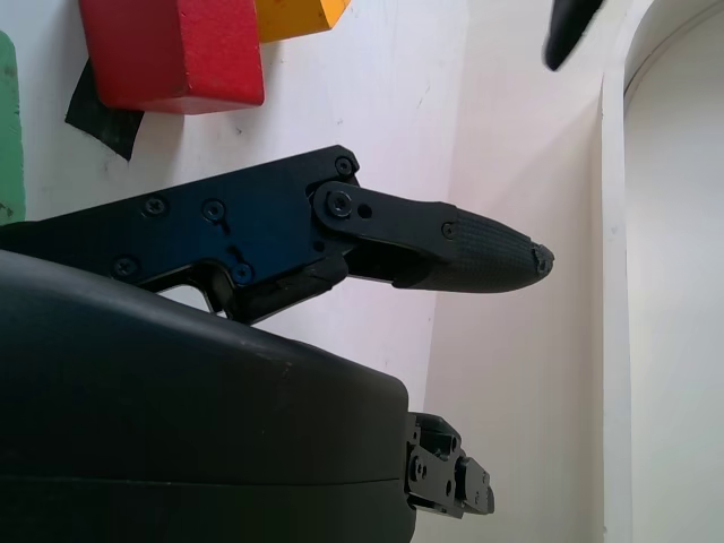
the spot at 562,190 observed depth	0.54 m
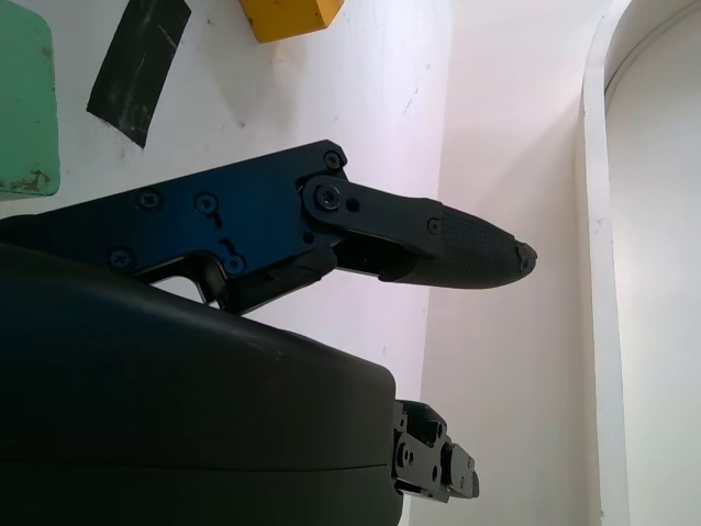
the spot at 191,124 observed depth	0.23 m
